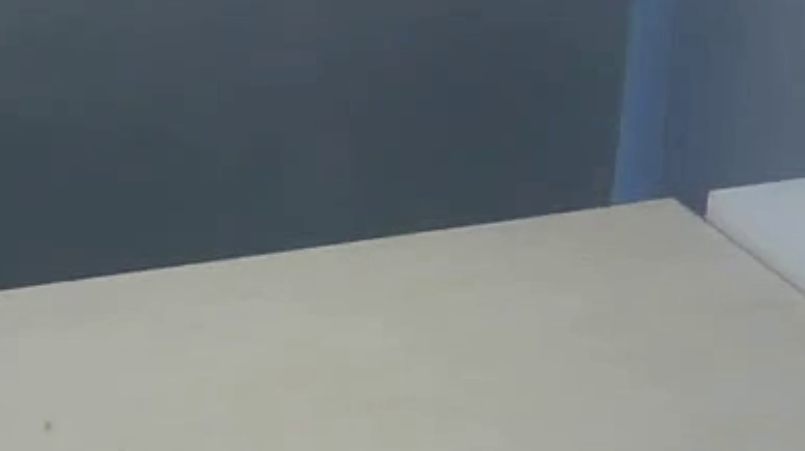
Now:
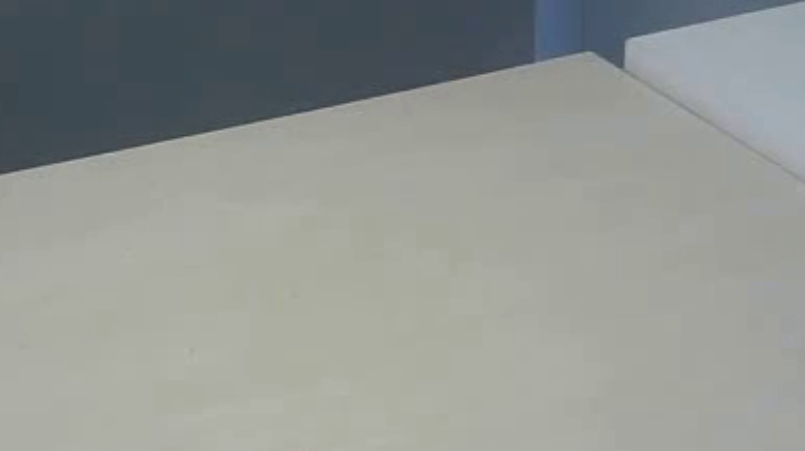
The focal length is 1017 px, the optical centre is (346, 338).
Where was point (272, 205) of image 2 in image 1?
[362, 329]
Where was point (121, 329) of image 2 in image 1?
[215, 441]
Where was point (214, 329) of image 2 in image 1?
[303, 450]
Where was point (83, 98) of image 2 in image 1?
[184, 200]
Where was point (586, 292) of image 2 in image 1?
[664, 447]
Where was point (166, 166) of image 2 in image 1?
[263, 280]
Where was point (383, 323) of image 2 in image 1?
out of view
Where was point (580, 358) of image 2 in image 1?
out of view
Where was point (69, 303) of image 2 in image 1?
[167, 409]
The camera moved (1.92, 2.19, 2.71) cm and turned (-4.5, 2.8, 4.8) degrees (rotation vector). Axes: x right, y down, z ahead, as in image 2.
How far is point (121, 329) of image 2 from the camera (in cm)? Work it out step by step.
In image 1: (215, 441)
Lens distortion: small
Corrected for the turn = (215, 441) rotated by (4.5, -2.8, -4.8) degrees = (171, 374)
Shift in x = 171 - 121 = 50 px
Pixels from centre = 171 - 346 = -175 px
Depth = (focal length * move right - pixels from centre * move ahead) / shift = (1017 * 1.92 - (-175) * 2.71) / 50 = (1952.64 - (-474.25)) / 50 = 2426.89 / 50 = 48.5 cm
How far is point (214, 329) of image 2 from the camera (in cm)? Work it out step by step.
In image 1: (303, 450)
Lens distortion: small
Corrected for the turn = (303, 450) rotated by (4.5, -2.8, -4.8) degrees = (260, 375)
Shift in x = 260 - 214 = 46 px
Pixels from centre = 260 - 346 = -86 px
Depth = (focal length * move right - pixels from centre * move ahead) / shift = (1017 * 1.92 - (-86) * 2.71) / 46 = (1952.64 - (-233.06)) / 46 = 2185.7 / 46 = 47.5 cm
